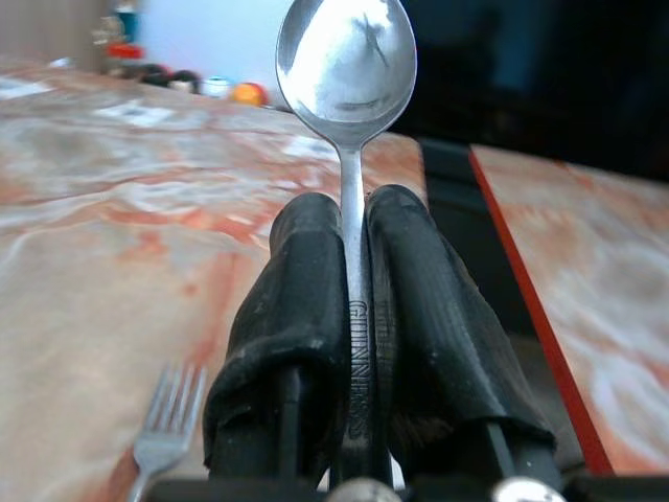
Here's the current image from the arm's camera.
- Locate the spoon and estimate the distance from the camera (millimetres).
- x=347, y=64, 124 millimetres
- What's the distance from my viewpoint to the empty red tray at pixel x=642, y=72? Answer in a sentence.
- I can't find the empty red tray in this picture.
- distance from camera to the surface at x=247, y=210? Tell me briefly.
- 432 millimetres from the camera.
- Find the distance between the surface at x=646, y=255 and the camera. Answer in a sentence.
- The depth is 484 millimetres.
